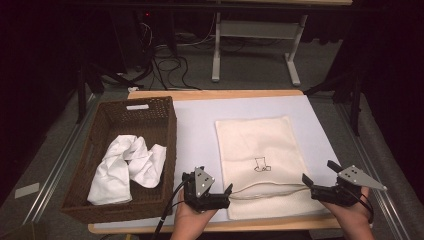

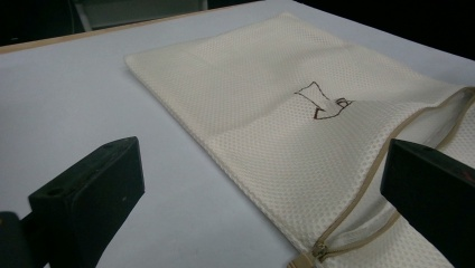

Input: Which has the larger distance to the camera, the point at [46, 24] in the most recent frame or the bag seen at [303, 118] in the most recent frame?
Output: point at [46, 24] in the most recent frame
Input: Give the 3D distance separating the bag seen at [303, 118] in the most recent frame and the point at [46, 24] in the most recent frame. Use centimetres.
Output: 176.2
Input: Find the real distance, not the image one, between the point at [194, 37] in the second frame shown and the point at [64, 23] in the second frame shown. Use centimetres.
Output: 147.1
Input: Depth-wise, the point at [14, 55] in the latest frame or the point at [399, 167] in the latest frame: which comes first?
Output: point at [399, 167] in the latest frame
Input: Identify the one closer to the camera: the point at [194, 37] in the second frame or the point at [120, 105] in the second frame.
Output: point at [120, 105] in the second frame
